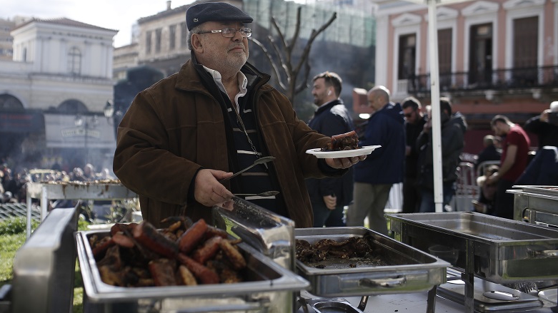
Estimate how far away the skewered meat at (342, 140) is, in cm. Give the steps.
Edge pixels: (322, 148), (358, 143)
True size ~ 14.5 cm
Size in pixels = sqrt((358 - 322)**2 + (148 - 143)**2) = 36 px
Focal length ~ 530 px
Depth = focal length * true size / size in pixels = 530 * 14.5 / 36 = 213.5 cm
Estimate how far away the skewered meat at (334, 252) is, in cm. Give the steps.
Edge pixels: (295, 254), (372, 250)
True size ~ 28.5 cm
Size in pixels = sqrt((372 - 295)**2 + (254 - 250)**2) = 77 px
Depth = focal length * true size / size in pixels = 530 * 28.5 / 77 = 196.2 cm
